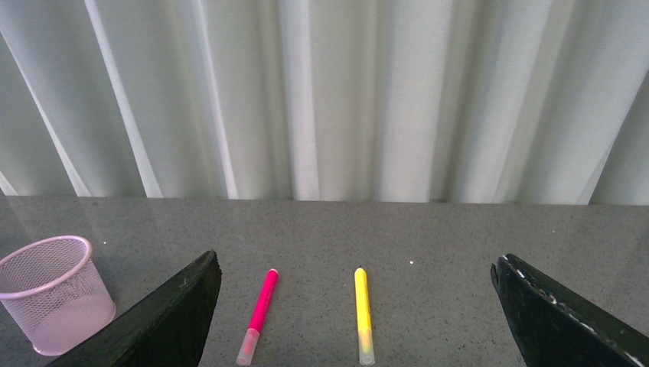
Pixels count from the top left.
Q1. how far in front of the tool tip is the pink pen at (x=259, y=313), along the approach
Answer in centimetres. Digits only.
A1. 19.6

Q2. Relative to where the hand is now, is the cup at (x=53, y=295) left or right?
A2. left

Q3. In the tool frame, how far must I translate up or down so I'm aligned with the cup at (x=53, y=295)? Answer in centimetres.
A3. down by 19.7

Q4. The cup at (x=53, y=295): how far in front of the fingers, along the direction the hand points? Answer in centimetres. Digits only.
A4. 16.1

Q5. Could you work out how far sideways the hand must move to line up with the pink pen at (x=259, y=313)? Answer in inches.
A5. left by 3.5

